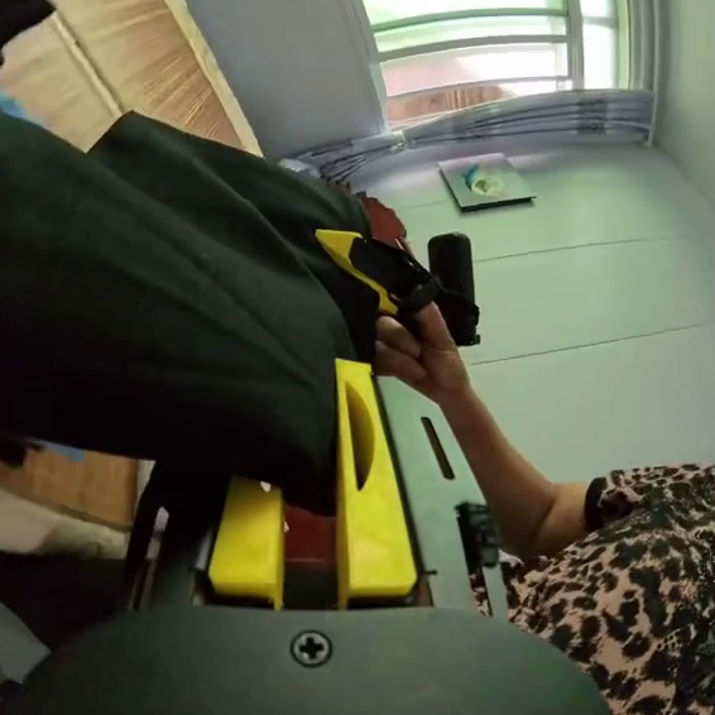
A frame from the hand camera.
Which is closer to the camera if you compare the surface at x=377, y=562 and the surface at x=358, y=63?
That would be the surface at x=377, y=562.
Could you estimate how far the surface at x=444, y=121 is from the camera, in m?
The camera is 2.05 metres from the surface at x=444, y=121.
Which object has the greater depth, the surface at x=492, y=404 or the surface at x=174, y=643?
That's the surface at x=492, y=404.
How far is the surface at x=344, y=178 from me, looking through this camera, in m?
It's 2.30 metres away.
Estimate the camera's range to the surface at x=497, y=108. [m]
Looks like 1.95 metres.
